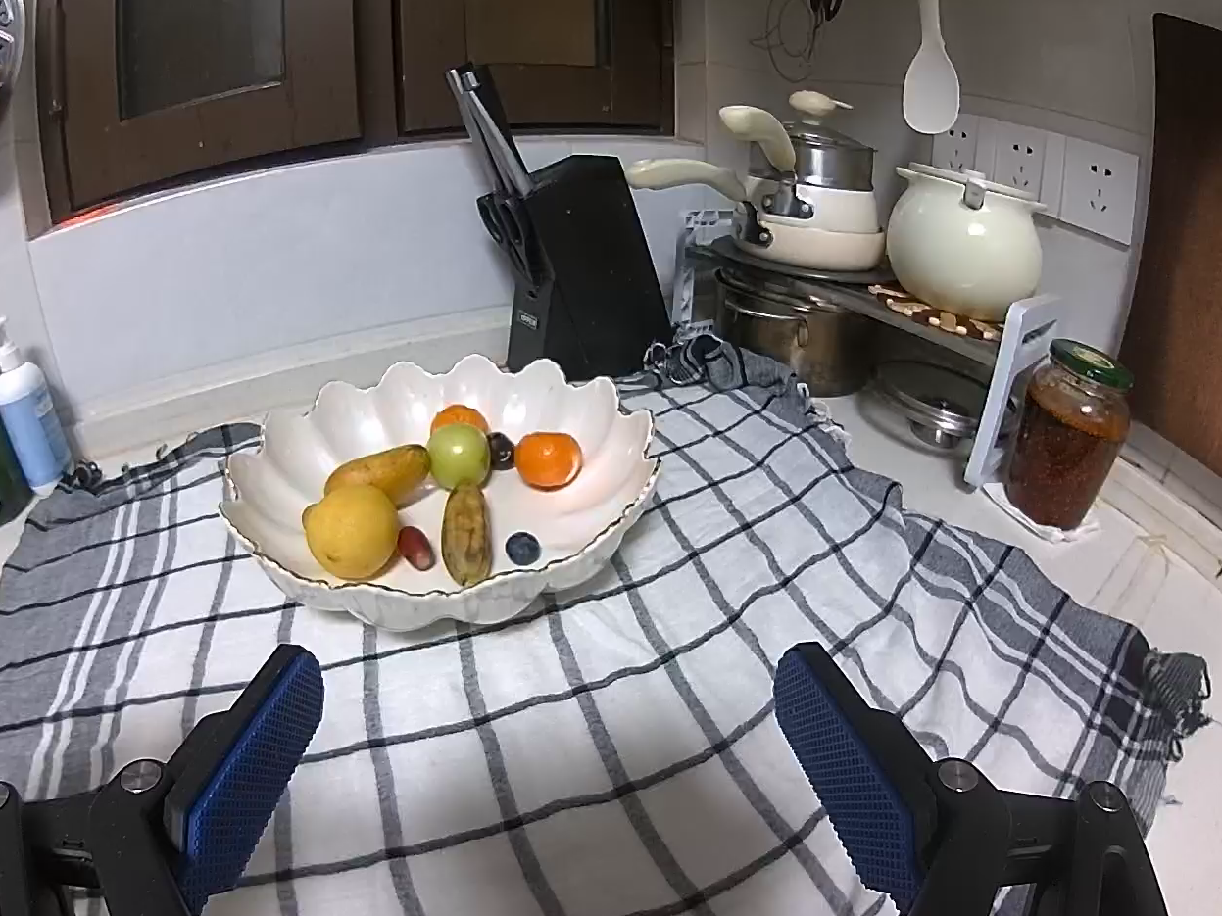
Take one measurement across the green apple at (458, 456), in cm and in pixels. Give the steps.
Physical size ≈ 4.3 cm
Opposite edges: (429, 460), (489, 452)
Size in the image = √((489 − 429)² + (460 − 452)²) = 61 px
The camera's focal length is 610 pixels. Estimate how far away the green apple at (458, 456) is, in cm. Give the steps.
Depth = focal length × physical size ÷ size in the image = 610 × 4.3 ÷ 61 = 43.0 cm
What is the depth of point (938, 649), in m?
0.293
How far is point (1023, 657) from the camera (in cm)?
27.6
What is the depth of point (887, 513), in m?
0.387
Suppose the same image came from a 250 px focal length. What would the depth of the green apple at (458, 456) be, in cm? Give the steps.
Depth = focal length × physical size ÷ size in the image = 250 × 4.3 ÷ 61 = 17.6 cm
